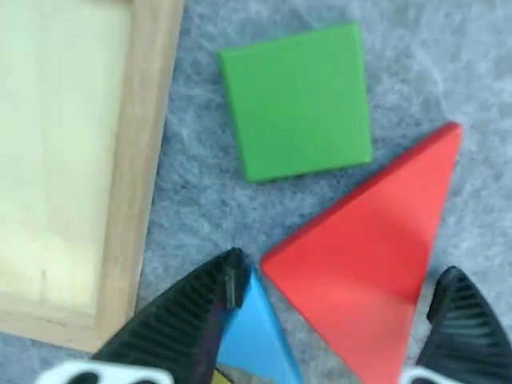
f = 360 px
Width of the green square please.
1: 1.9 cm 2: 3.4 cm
2: 3.4 cm
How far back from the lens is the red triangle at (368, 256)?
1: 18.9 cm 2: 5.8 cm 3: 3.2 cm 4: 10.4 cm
4: 10.4 cm
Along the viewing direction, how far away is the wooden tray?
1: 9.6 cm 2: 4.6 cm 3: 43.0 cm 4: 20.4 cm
1: 9.6 cm
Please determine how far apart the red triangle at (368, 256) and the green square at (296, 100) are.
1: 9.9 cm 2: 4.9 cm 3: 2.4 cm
2: 4.9 cm
